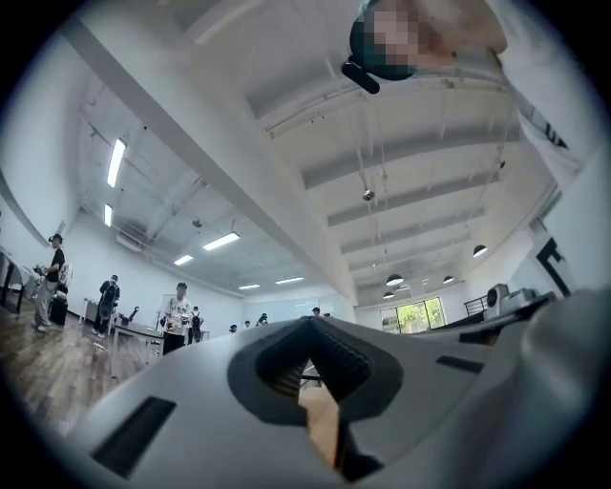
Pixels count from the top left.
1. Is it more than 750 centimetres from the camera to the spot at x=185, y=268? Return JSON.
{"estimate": false}
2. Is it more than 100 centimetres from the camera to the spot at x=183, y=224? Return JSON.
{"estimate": true}
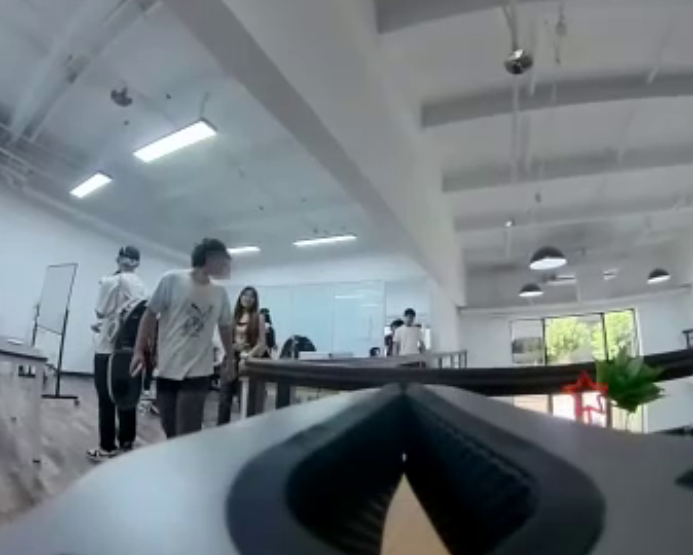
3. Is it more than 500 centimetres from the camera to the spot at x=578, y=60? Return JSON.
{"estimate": false}
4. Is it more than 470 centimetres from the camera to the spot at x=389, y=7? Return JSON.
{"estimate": false}
